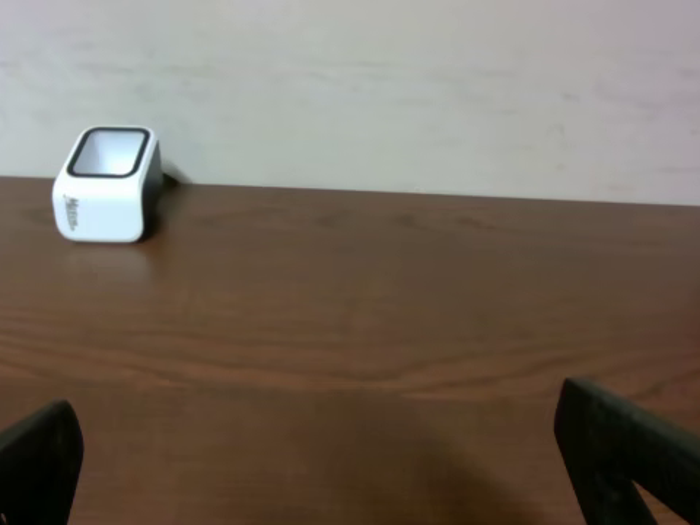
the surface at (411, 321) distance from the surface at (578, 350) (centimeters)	12.8
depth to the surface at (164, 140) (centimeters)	56.8
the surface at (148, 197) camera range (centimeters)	47.1
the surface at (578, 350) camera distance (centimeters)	38.3
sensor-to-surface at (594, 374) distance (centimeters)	36.1
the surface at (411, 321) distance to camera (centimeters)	39.3
